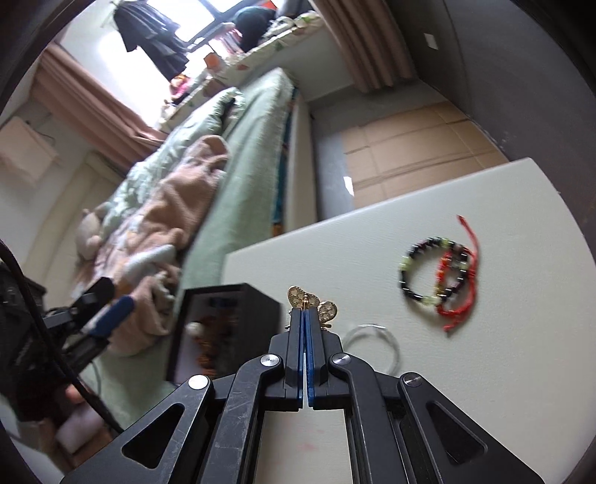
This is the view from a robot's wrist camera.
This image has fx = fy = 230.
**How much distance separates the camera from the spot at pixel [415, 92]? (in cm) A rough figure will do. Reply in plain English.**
Around 98 cm.

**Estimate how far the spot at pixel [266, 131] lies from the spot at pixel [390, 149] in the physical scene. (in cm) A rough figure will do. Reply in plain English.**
Roughly 57 cm.

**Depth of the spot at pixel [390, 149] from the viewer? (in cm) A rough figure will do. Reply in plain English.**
Estimated at 87 cm.

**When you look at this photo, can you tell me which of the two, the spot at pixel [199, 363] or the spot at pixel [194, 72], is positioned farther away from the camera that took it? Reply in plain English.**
That would be the spot at pixel [194, 72].

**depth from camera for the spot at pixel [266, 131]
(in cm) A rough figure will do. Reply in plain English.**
The depth is 59 cm.

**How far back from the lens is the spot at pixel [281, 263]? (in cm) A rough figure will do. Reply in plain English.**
I'd estimate 26 cm.

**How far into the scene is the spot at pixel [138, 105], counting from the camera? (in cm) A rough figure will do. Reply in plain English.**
About 127 cm from the camera.

